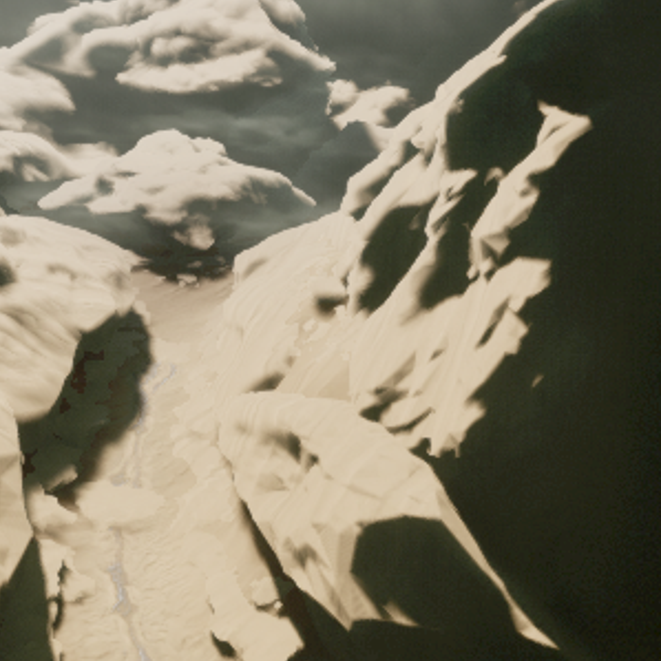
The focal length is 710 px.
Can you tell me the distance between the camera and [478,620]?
15.9m

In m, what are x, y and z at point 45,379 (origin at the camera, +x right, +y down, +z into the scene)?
(-10.40, 1.68, 26.05)

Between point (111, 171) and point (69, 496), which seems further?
point (111, 171)

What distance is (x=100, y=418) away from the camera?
1107 inches

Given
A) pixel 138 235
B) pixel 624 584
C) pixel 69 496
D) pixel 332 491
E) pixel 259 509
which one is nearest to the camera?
pixel 624 584

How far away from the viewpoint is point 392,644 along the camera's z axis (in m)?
16.5

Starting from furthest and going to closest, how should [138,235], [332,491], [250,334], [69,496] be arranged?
[138,235] > [250,334] > [69,496] > [332,491]

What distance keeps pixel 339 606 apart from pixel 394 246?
12.2 meters

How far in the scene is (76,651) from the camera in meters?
18.2

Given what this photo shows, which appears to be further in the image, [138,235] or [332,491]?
[138,235]

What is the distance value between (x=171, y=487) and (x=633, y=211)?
18.3 m

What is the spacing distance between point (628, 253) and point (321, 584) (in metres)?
10.3

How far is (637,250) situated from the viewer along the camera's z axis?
14666mm

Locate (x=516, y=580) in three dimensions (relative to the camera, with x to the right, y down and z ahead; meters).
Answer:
(4.20, 5.57, 16.45)

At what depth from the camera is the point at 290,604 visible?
1955 centimetres

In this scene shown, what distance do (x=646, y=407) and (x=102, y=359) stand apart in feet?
80.9

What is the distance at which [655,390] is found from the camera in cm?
1450

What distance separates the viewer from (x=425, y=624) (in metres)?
16.0

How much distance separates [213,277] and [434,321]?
27.7 metres

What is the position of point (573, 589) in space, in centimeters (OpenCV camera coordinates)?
(557, 584, 1668)

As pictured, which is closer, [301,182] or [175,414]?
[175,414]

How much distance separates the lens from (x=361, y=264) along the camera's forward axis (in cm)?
2618

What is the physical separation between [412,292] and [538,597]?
29.3ft
